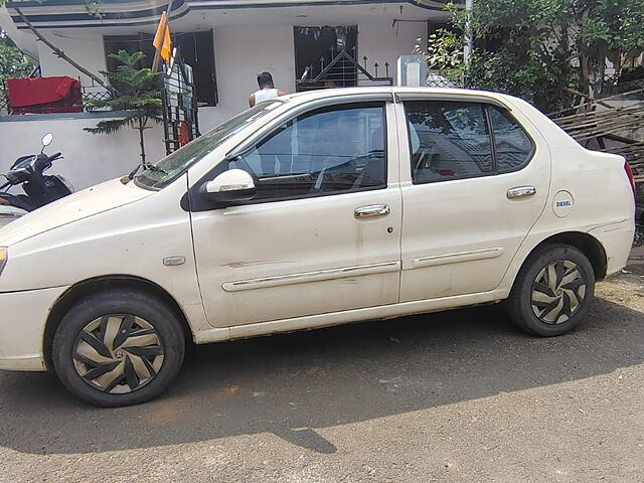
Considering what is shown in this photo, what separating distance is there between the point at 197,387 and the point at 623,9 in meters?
6.05

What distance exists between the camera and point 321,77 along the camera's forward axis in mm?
10164

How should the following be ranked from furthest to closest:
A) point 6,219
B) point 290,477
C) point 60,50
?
point 60,50, point 6,219, point 290,477

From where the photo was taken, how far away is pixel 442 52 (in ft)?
24.1

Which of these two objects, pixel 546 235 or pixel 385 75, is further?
pixel 385 75

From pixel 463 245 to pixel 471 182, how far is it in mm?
414

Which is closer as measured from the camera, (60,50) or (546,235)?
(546,235)

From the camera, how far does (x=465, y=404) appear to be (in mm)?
3176

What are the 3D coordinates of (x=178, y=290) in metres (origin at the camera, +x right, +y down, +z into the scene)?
(-0.81, 0.28, 3.11)

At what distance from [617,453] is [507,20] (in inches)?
211

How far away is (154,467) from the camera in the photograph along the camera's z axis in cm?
265

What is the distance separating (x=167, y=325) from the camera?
10.3ft

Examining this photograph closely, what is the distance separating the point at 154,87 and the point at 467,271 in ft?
21.5

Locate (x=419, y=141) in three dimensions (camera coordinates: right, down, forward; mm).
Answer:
(634, -654, 3598)

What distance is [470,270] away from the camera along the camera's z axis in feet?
12.0

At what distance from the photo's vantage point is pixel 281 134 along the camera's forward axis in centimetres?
335

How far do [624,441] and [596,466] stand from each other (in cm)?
31

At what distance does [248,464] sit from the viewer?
267cm

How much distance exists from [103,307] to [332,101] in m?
1.83

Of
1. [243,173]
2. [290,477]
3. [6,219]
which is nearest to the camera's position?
[290,477]

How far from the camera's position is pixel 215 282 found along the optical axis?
3164 mm

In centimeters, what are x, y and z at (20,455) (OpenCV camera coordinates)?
(-151, 107, 276)

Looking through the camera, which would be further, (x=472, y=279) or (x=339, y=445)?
(x=472, y=279)
